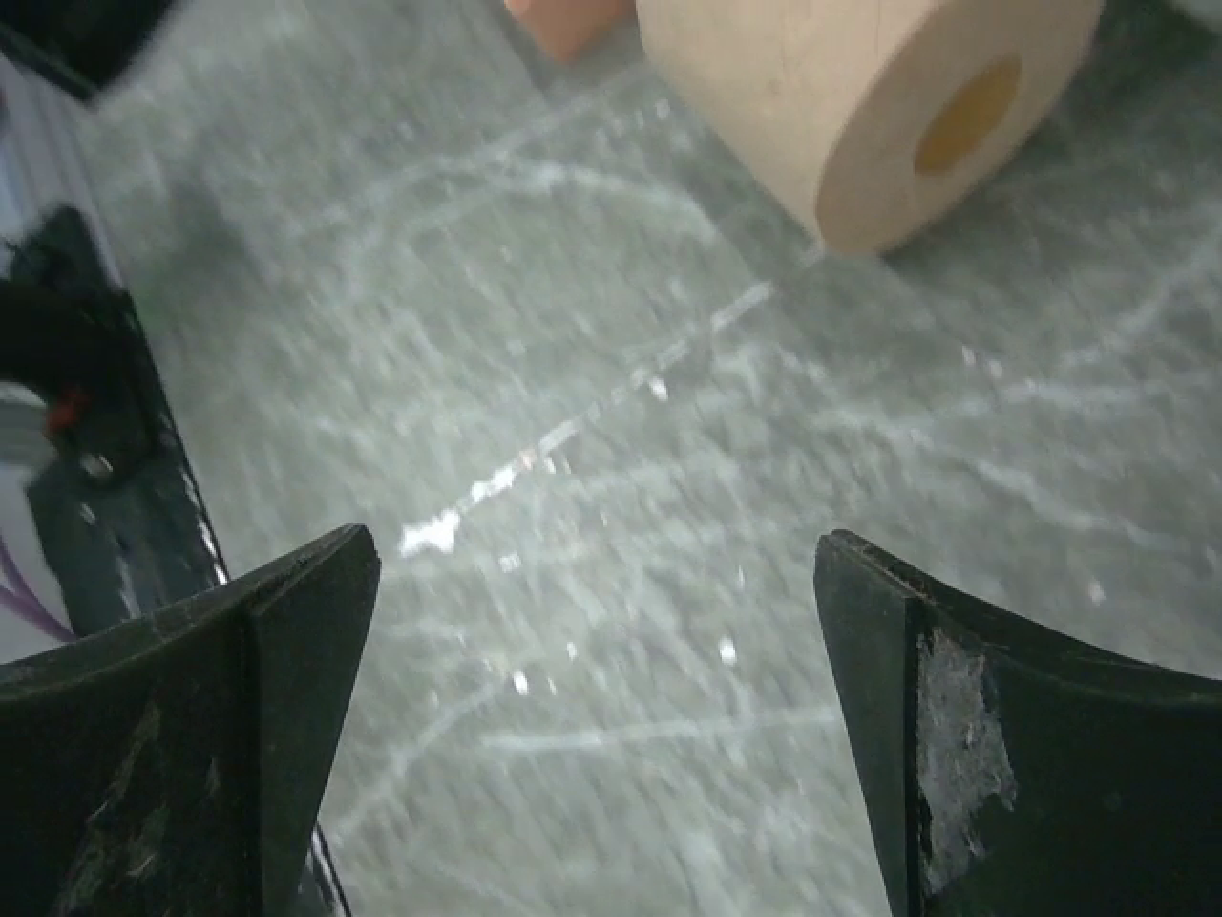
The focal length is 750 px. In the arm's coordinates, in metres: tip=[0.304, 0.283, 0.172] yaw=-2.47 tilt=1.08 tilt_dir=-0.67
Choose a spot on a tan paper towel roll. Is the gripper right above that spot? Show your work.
Tan paper towel roll: pixel (867, 109)
Going straight down, the gripper lands at: (772, 552)
Error right in the picture ≈ 0.049 m
Error up in the picture ≈ 0.118 m
Picture right, in the arm's axes = (cos(yaw), sin(yaw)) = (cos(-2.47), sin(-2.47)) = (-0.783, -0.622)
Picture up, in the arm's axes = (-sin(yaw), cos(yaw)) = (0.622, -0.783)
Move = error right · picture right + error up · picture up = 0.049 · (-0.783, -0.622) + 0.118 · (0.622, -0.783) = (0.035, -0.123) m
Goal = tip + move = (0.304, 0.283) + (0.035, -0.123) = (0.339, 0.160) m
Length of the move = √(0.035² + (-0.123)²) = 0.128 m
Lined up (within 0.02 m)? 0.128 ≥ 0.02, so no
